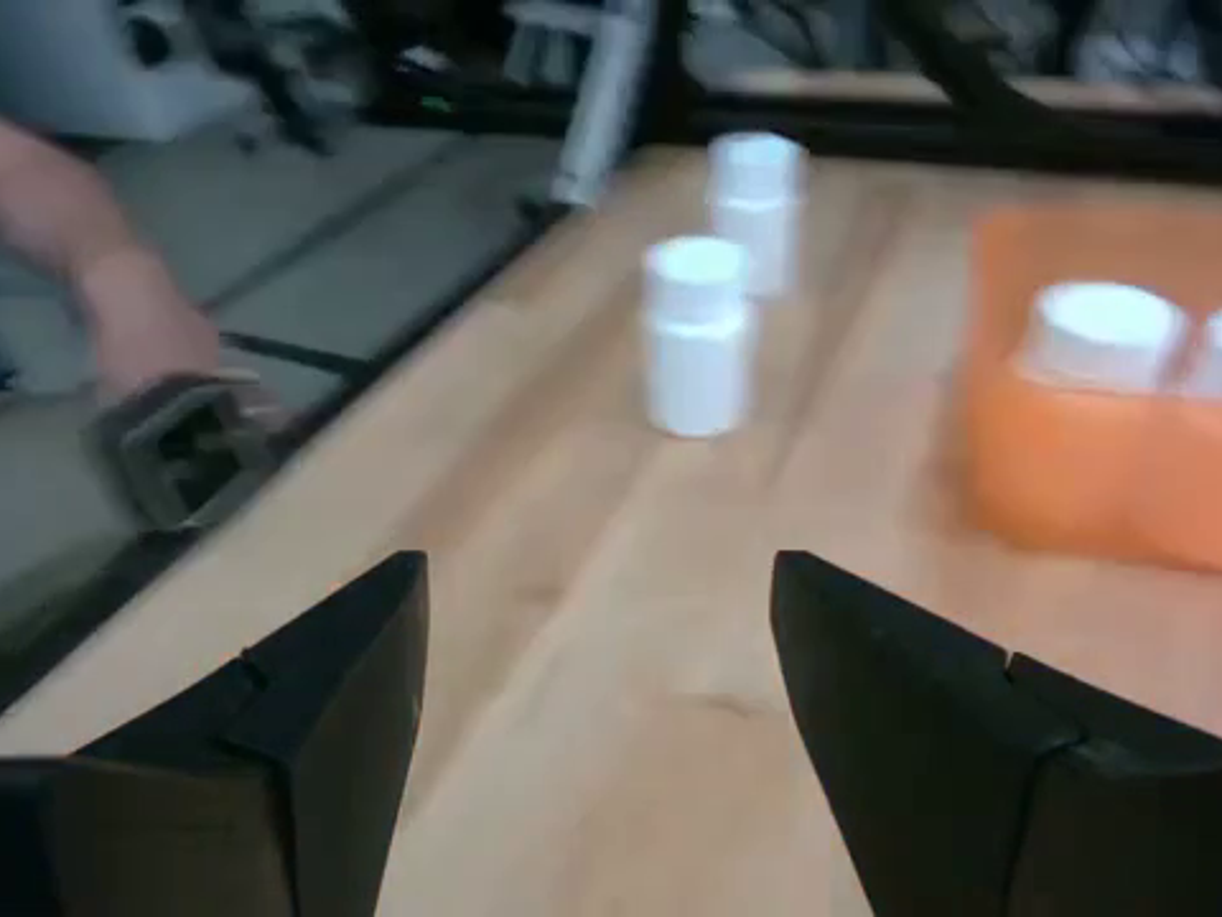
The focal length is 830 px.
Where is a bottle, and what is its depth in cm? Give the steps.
Position in the image: (693, 306)
Edges: (700, 238), (700, 436)
Apparent span = 436 - 238 = 198 px
Actual span ~ 7.6 cm
Distance = focal length * actual span / apparent span = 830 * 7.6 / 198 = 31.9 cm
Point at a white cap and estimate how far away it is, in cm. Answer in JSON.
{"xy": [1108, 329], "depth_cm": 24.0}
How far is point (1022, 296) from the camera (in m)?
0.331
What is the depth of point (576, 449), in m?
0.338
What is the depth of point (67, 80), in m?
3.341
